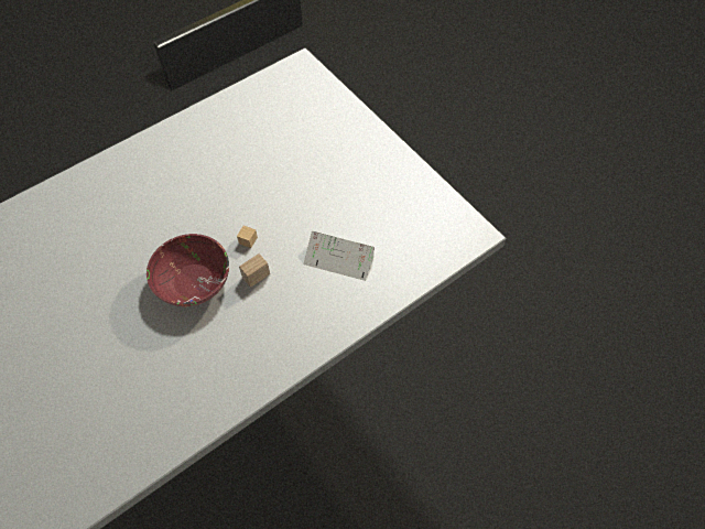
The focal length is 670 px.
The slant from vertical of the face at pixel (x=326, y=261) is 56 deg.
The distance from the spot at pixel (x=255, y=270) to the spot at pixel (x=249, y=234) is 9 cm.
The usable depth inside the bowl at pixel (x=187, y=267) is 4 cm.
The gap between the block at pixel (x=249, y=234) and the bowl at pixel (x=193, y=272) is 4 cm.
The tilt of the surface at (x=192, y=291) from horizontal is 1 deg.
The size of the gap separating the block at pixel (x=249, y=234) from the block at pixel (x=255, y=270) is 4 cm.
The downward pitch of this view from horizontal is 59 deg.
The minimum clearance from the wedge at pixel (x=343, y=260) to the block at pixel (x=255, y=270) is 6 cm.
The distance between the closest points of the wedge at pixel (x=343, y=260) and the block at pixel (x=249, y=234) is 10 cm.
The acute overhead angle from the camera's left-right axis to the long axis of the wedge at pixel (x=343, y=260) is 17 deg.
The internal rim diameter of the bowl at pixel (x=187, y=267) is 13 cm.
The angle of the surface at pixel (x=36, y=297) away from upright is 90 deg.
